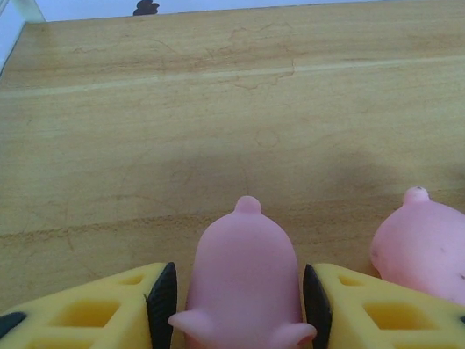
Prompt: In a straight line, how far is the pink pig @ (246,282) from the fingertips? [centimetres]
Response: Estimated at 2.4 centimetres.

